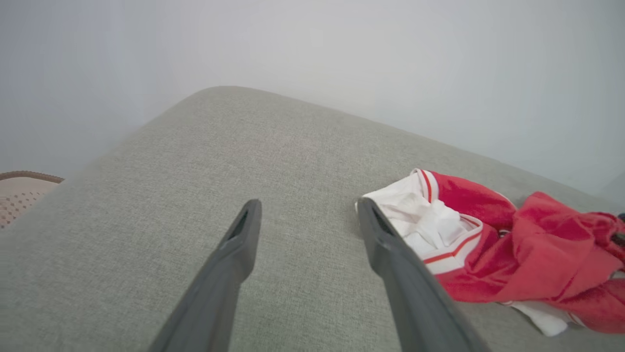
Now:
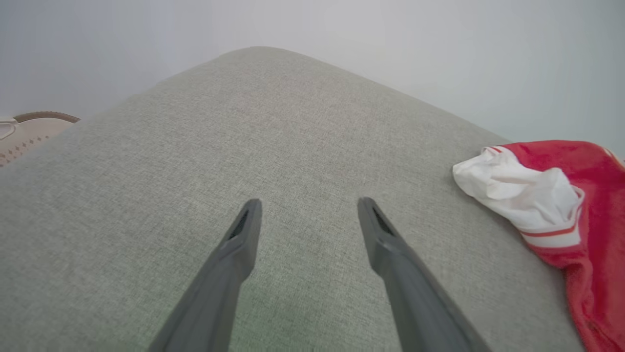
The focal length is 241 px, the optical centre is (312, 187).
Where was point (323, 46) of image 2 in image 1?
[279, 76]
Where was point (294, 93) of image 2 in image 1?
[250, 137]
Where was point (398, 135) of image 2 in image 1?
[346, 165]
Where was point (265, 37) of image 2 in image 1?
[223, 72]
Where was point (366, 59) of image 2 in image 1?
[321, 84]
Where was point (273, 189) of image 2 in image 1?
hidden
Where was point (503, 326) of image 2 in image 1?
hidden
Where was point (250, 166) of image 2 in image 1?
[211, 219]
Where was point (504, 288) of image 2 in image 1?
hidden
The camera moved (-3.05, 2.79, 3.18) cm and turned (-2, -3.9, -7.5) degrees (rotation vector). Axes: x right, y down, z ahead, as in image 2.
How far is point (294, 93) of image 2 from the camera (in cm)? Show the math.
In image 1: (250, 137)
Lens distortion: small
With the camera's turn undone = (250, 137) rotated by (2, 3.9, 7.5) degrees = (274, 122)
Parallax in y = 122 - 93 = 29 px
Pixels from centre = 122 - 187 = -65 px
Depth = (focal length · move down - pixels from centre · move ahead) / parallax = (241 · 2.79 - (-65) · 3.18) / 29 = (672.39 - (-206.7)) / 29 = 879.09 / 29 = 30.3 cm
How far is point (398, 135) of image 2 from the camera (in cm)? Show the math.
In image 1: (346, 165)
Lens distortion: small
With the camera's turn undone = (346, 165) rotated by (2, 3.9, 7.5) degrees = (366, 162)
Parallax in x = 366 - 398 = -32 px
Pixels from centre = 366 - 312 = 54 px
Depth = (focal length · move right - pixels from centre · move ahead) / parallax = (241 · (-3.05) - 54 · 3.18) / (-32) = (-735.05 - 171.72) / (-32) = -906.77 / (-32) = 28.3 cm
